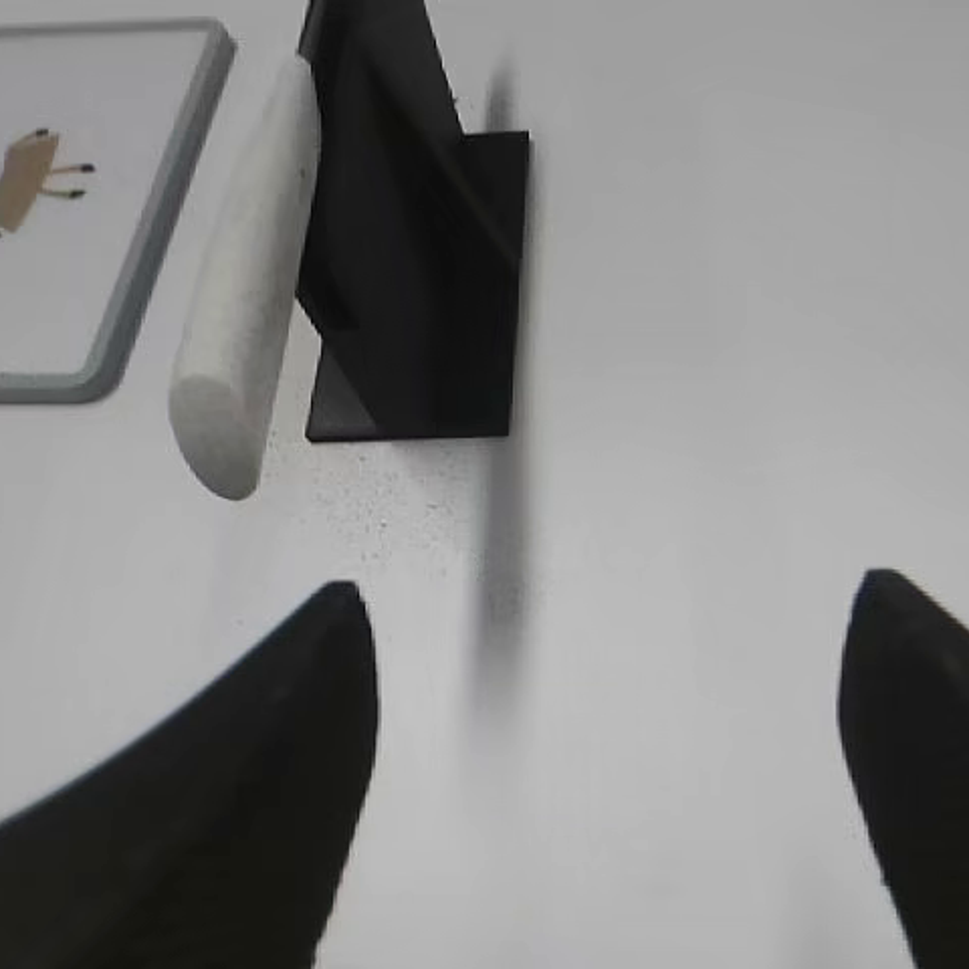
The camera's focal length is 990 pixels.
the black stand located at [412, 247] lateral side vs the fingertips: Left.
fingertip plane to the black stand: 25.4 centimetres.
